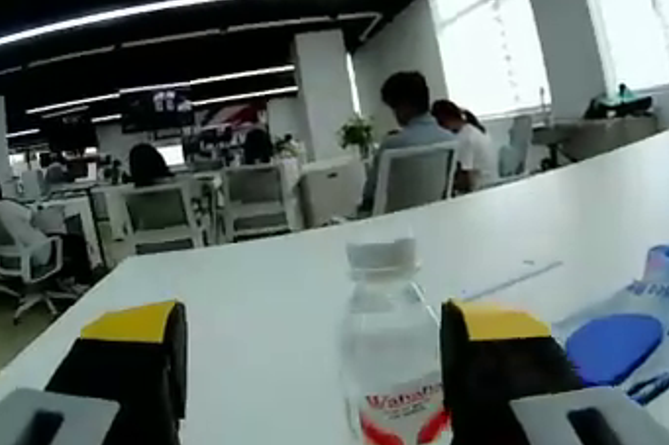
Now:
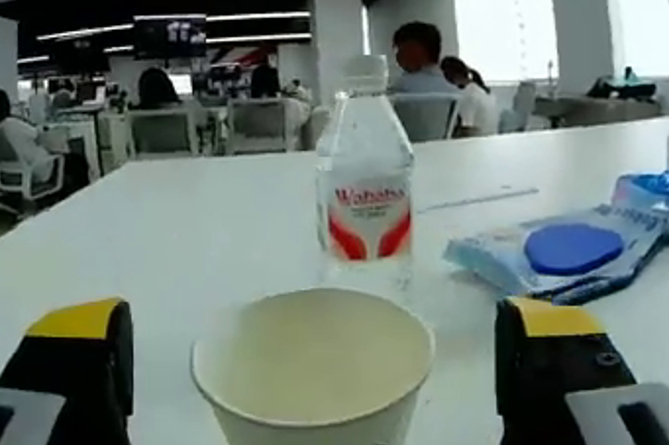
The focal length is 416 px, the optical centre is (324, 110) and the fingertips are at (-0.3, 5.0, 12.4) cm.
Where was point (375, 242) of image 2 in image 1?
[413, 435]
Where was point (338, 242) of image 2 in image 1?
[373, 440]
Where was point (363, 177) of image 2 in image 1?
[397, 382]
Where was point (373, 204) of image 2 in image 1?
[410, 404]
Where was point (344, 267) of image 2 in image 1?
out of view
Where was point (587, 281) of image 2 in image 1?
[635, 389]
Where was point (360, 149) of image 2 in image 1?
[389, 363]
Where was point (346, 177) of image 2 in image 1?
[377, 384]
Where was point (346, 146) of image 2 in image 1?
[374, 360]
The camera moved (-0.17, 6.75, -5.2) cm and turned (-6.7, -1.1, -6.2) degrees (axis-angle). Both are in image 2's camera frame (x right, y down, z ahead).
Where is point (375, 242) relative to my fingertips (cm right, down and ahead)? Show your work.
In image 1: (413, 435)
Lens distortion: too large to triangulate
Depth ≈ 21.2 cm
Right of the camera ≈ 2.7 cm
Down from the camera ≈ 7.0 cm
From the fingertips = (right, down, depth) - fingertips = (2.7, 7.0, 21.2) - (-0.3, 5.0, 12.4) = (3.0, 2.0, 8.8) cm
Between the fingers? no
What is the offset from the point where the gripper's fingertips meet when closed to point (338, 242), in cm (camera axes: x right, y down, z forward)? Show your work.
In image 1: (373, 440)
Lens distortion: too large to triangulate
Depth ≈ 21.5 cm
Right of the camera ≈ 0.8 cm
Down from the camera ≈ 7.0 cm
From the fingertips = (right, down, depth) - fingertips = (0.8, 7.0, 21.5) - (-0.3, 5.0, 12.4) = (1.1, 2.0, 9.1) cm
Between the fingers? no
